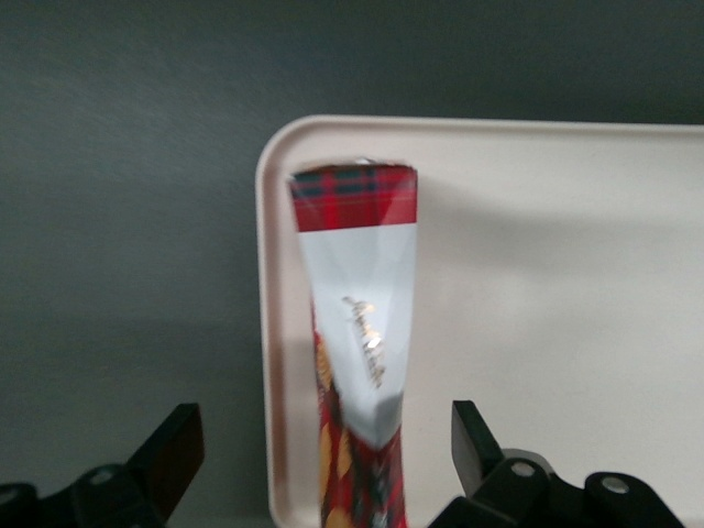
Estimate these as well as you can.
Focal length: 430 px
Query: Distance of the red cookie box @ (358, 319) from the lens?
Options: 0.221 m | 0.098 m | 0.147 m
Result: 0.147 m
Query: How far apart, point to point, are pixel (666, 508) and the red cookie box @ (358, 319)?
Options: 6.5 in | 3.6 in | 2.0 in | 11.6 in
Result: 3.6 in
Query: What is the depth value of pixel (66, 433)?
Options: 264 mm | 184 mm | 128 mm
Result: 264 mm
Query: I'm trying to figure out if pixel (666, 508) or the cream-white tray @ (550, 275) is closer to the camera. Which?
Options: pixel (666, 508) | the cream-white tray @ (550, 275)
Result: pixel (666, 508)
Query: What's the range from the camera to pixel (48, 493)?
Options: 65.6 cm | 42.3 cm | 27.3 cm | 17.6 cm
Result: 27.3 cm
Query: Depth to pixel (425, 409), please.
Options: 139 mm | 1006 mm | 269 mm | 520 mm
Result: 269 mm
